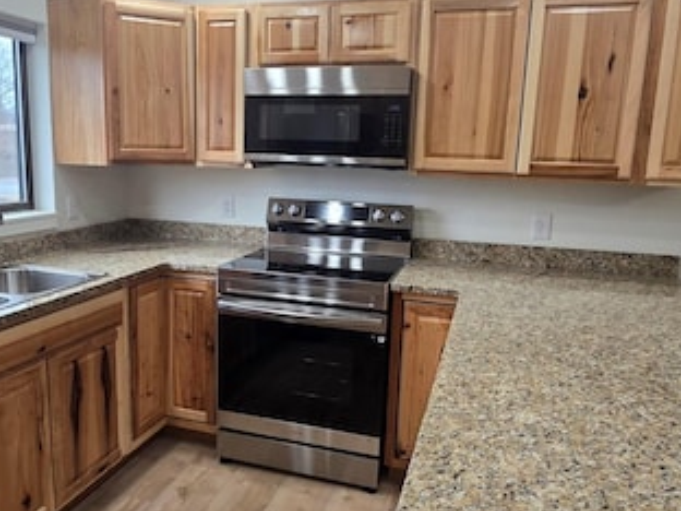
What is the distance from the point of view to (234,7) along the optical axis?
2536 mm

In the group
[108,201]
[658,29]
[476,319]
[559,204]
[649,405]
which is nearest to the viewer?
[649,405]

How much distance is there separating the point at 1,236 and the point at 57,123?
61 cm

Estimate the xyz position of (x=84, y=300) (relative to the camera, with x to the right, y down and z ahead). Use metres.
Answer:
(-0.97, 0.17, 2.09)

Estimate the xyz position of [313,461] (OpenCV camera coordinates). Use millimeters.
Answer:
(-129, 892, 2480)

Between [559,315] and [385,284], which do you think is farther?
[385,284]

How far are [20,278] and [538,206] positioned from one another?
2.28 meters

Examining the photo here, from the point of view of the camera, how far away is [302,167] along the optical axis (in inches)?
112

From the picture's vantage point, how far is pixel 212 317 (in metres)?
2.58

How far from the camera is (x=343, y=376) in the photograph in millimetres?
2384

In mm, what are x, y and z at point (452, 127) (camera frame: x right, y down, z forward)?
(464, -542, 2392)

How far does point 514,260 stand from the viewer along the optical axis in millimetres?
2656

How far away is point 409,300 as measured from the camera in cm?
230

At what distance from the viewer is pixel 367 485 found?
7.97 ft

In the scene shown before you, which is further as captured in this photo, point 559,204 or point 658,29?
point 559,204

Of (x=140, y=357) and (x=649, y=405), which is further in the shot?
(x=140, y=357)

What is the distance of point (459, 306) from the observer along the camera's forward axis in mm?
1945

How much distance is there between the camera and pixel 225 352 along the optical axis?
2.49m

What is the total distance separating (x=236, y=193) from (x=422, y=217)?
100cm

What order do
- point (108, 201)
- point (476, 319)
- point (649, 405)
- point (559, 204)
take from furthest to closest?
1. point (108, 201)
2. point (559, 204)
3. point (476, 319)
4. point (649, 405)

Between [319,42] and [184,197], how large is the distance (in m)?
1.20

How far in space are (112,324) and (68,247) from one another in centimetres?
75

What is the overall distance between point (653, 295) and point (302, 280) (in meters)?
1.36
